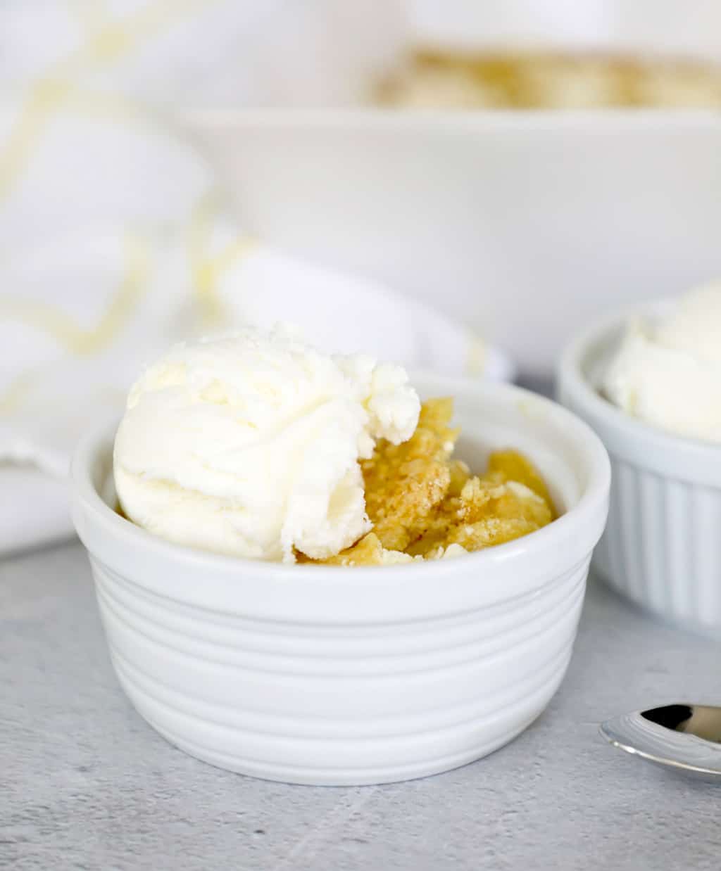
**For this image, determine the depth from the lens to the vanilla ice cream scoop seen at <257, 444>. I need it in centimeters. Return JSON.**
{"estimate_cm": 31.7}

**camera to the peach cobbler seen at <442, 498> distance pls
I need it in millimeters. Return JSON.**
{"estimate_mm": 331}

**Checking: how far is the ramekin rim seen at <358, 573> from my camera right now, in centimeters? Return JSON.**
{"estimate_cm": 28.9}

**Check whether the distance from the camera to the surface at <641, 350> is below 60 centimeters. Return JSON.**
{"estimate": true}

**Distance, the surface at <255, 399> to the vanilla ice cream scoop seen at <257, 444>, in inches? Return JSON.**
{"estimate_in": 0.4}

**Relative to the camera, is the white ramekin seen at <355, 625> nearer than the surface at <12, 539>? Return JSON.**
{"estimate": true}

